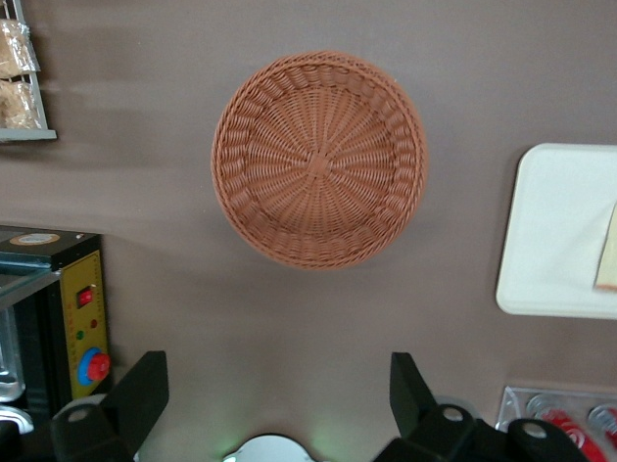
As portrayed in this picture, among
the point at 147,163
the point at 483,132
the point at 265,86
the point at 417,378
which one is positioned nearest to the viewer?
the point at 417,378

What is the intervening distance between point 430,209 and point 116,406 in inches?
20.93

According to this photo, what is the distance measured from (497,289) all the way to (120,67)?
0.66 metres

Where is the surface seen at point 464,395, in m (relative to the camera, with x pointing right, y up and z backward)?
(0.273, -0.288, -0.655)

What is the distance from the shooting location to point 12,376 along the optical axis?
0.54m

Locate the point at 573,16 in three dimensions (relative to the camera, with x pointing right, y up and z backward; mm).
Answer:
(350, 284, -503)

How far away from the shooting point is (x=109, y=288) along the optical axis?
2.103ft

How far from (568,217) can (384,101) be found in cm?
33.3

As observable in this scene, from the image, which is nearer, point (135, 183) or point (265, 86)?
point (265, 86)

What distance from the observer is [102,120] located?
571 millimetres

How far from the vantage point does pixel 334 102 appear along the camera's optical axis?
53.1 centimetres

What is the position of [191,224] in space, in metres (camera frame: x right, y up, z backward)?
(-0.186, 0.010, -0.604)

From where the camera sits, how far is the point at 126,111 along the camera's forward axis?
0.57 m

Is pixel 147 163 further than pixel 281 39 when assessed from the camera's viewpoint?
Yes

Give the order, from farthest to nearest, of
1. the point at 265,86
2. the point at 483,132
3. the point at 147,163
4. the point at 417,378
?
the point at 147,163 → the point at 483,132 → the point at 265,86 → the point at 417,378

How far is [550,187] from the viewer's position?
556 millimetres

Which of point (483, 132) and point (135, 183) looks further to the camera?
point (135, 183)

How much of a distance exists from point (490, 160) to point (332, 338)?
0.37 m

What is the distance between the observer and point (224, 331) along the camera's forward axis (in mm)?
649

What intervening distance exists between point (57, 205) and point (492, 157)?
678 millimetres

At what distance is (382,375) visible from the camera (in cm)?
65.4

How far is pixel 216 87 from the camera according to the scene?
0.55 meters

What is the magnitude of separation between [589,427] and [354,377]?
0.41 m
